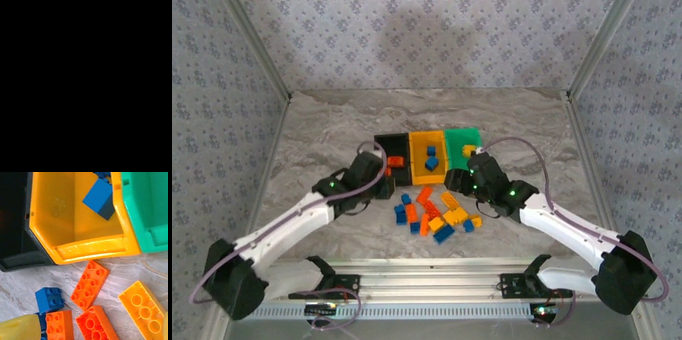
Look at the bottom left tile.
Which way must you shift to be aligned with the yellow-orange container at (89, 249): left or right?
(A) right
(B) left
B
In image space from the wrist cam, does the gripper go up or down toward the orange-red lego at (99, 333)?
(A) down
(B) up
A
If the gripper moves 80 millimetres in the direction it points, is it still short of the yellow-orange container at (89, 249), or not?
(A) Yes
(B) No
A
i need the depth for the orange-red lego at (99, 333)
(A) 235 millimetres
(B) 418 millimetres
A
